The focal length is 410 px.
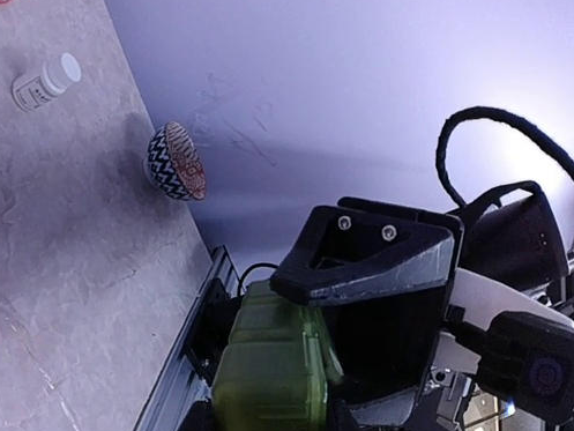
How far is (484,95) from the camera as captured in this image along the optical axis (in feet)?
2.153

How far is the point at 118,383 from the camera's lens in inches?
12.39

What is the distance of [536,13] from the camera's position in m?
0.599

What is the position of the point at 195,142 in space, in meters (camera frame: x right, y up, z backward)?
(-0.159, 0.128, -0.696)

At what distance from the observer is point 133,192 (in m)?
0.473

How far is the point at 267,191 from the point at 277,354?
640 millimetres

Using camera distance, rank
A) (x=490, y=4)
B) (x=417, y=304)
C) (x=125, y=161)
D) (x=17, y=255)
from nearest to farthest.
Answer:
1. (x=417, y=304)
2. (x=17, y=255)
3. (x=125, y=161)
4. (x=490, y=4)

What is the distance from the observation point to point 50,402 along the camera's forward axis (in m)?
0.228

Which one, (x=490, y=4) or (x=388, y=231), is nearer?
(x=388, y=231)

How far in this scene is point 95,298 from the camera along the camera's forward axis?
1.077 feet

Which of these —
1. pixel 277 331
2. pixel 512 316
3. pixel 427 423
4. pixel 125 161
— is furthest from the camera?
pixel 427 423

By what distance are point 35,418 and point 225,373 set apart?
222 millimetres

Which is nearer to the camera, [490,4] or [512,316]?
[512,316]

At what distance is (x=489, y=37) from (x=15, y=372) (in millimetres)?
796

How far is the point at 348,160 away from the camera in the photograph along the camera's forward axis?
2.309 ft

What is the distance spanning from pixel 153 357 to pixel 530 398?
0.353 m

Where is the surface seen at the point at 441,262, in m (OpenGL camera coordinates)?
(0.062, -0.019, -0.155)

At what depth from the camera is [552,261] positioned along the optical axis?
20.2 cm

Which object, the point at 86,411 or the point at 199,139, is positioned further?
the point at 199,139

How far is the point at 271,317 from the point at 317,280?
0.062 ft

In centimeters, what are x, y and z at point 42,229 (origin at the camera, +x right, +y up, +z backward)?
(-19.6, -1.1, -28.8)

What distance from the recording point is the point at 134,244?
17.00 inches
